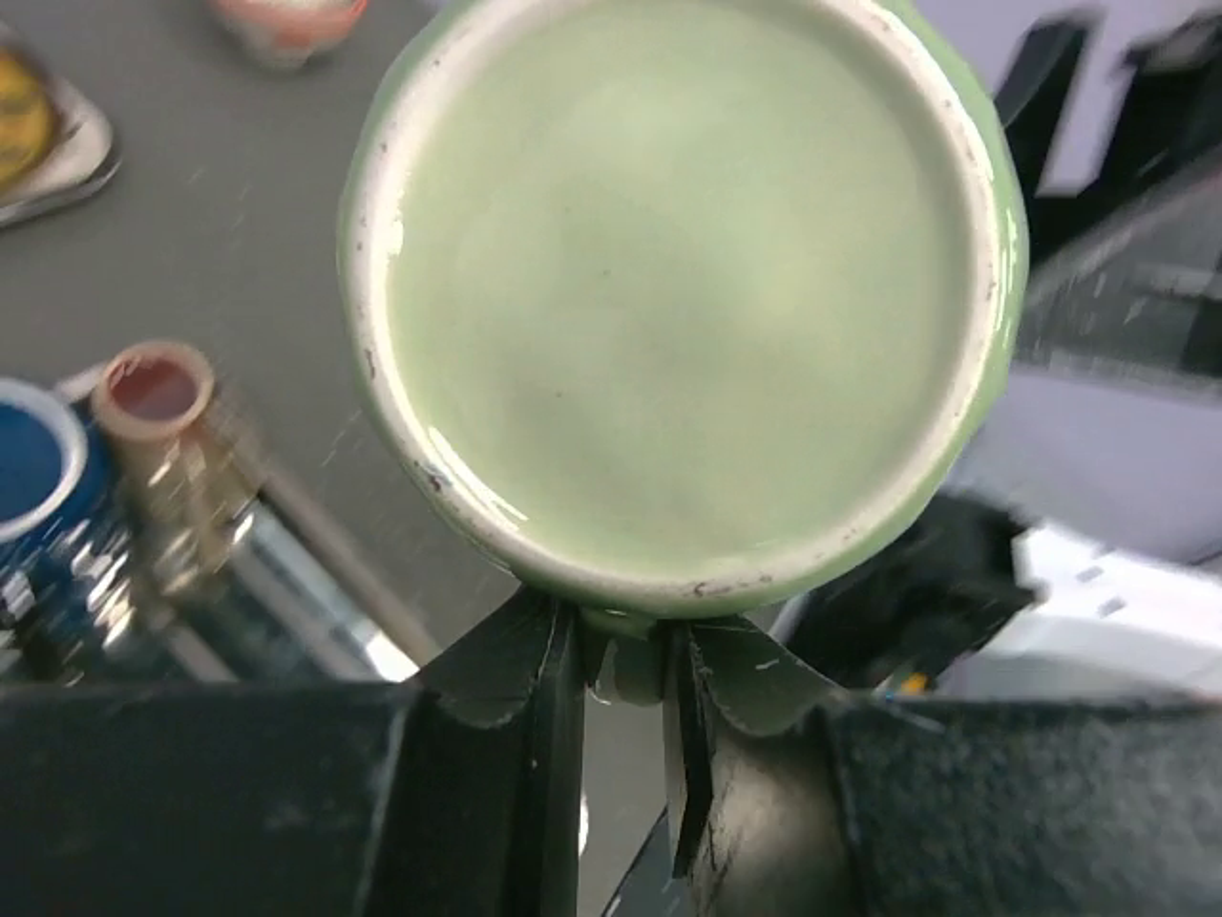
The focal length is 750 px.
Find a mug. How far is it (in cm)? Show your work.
Pixel: (684, 256)
Opposite edges: (346, 309), (1016, 309)
Apparent size = 1016 − 346 = 670 px
Real size ≈ 7.6 cm
Distance = focal length × real size ÷ apparent size = 750 × 7.6 ÷ 670 = 8.5 cm
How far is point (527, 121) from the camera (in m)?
0.081
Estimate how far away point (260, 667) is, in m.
0.354
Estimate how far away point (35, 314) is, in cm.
38.8
